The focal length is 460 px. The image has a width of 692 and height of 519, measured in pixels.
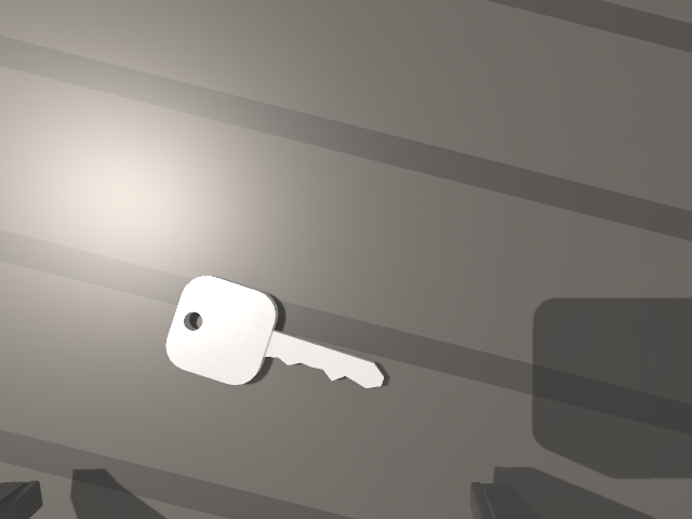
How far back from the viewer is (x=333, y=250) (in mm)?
103

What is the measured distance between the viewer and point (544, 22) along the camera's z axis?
0.10 m

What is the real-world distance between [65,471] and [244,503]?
1.56 inches

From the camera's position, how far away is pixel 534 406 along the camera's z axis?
0.330 feet

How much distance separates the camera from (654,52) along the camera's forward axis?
102mm

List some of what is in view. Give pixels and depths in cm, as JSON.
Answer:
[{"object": "key", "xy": [248, 337], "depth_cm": 10.0}]

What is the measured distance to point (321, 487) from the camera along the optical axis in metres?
0.10

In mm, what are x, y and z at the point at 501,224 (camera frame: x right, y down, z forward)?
(35, -8, 102)

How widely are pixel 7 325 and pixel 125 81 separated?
6.0 cm

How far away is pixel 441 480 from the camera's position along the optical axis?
0.10 metres

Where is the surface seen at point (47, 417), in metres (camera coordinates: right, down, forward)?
(-0.065, 0.035, 0.104)

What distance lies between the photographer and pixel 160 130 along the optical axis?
0.345 ft

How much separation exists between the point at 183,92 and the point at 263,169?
0.03m

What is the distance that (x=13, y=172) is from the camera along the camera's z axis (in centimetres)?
10.6

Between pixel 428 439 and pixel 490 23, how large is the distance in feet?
0.31
